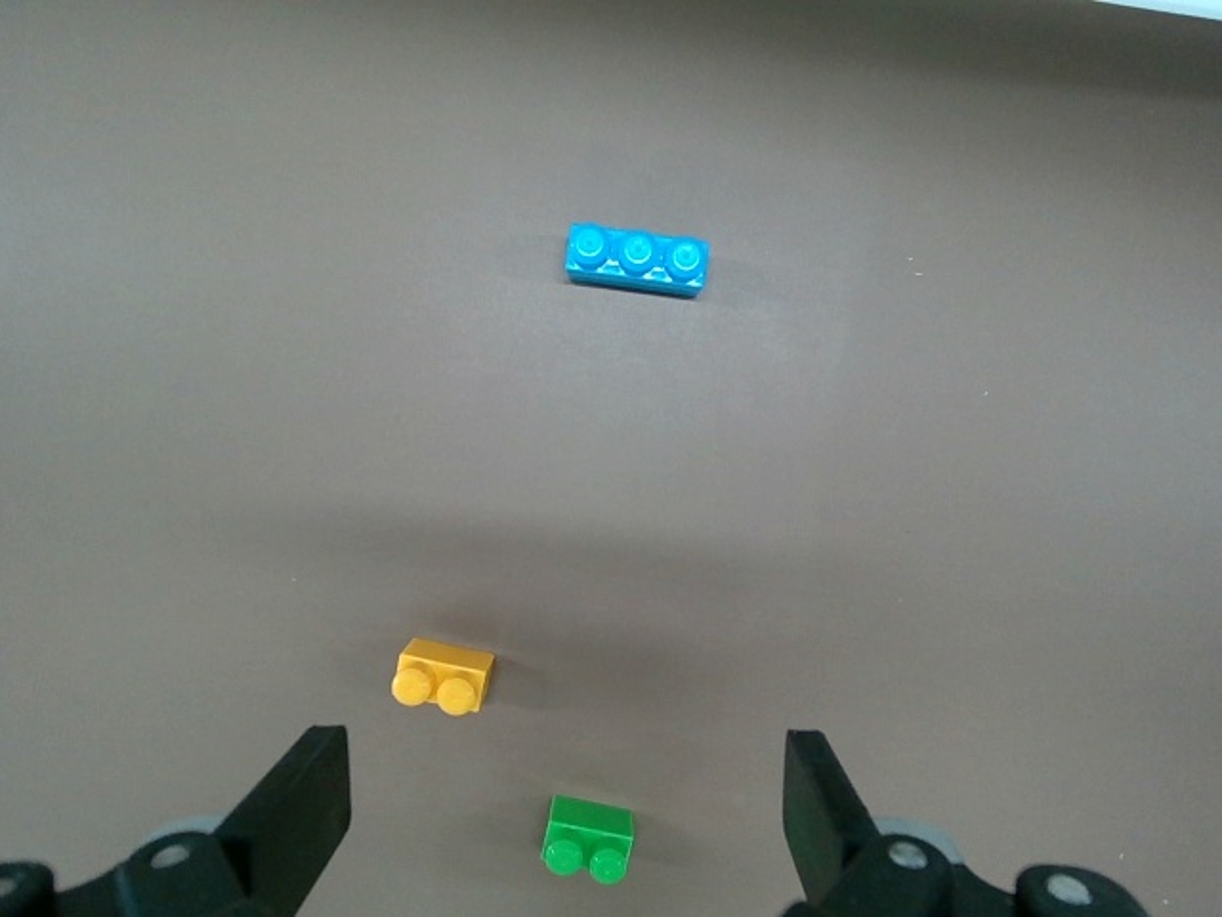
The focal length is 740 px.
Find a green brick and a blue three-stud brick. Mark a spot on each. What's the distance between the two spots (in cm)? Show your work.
Green brick: pixel (587, 835), depth: about 53.0 cm
Blue three-stud brick: pixel (634, 258), depth: about 48.4 cm
Offset in the image plane: about 40.3 cm
Depth offset = 53.0 - 48.4 = 4.6 cm
Straight-line distance = sqrt(offset in the image plane^2 + depth offset^2) = sqrt(40.3^2 + 4.6^2) = 40.6 cm
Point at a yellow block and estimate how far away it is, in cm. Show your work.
Location: (447, 677)
Edge pixels: (397, 667), (485, 687)
Span in the image = sqrt((485 - 397)^2 + (687 - 667)^2) = 90 px
Real span: about 6.2 cm
Distance = focal length * real span / span in the image = 740 * 6.2 / 90 = 51.0 cm
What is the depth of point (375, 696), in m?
0.56
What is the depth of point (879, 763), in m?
0.57
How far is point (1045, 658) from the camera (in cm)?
56.9
